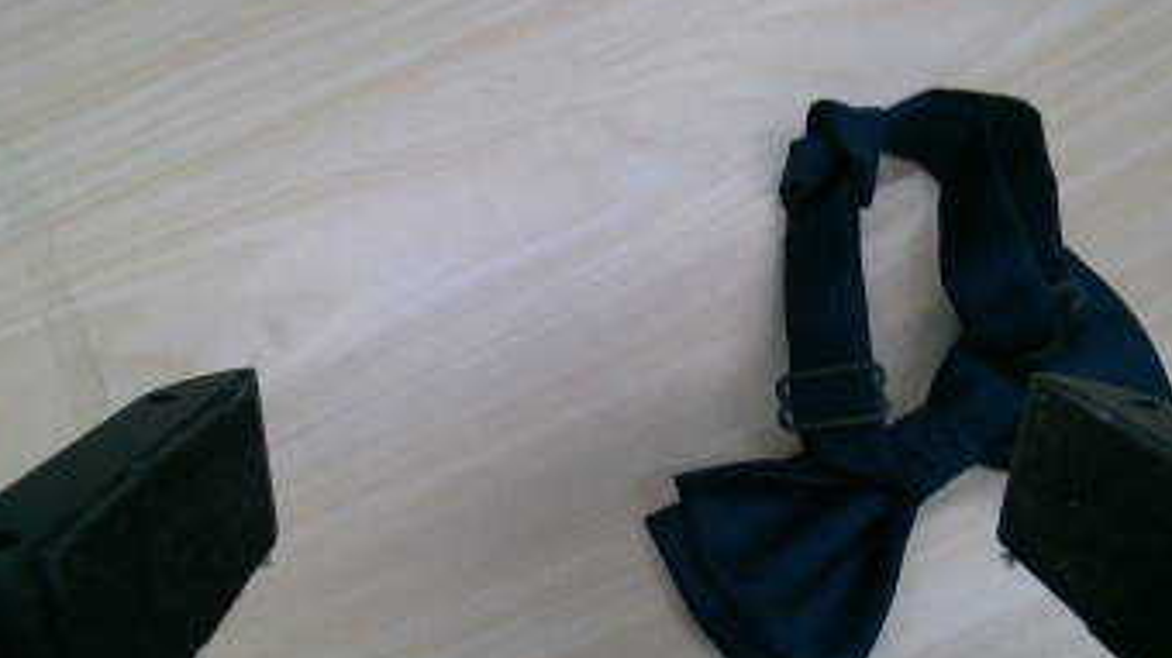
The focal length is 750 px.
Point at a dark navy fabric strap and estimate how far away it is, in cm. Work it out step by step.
Location: (780, 535)
Opposite edges: (658, 549), (1055, 197)
Size in the image = √((1055 - 658)² + (549 - 197)²) = 531 px
Actual size ≈ 11.5 cm
Depth = focal length · actual size / size in the image = 750 · 11.5 / 531 = 16.2 cm
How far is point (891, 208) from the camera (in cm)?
18.1
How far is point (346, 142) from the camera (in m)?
0.194
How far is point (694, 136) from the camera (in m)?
0.187
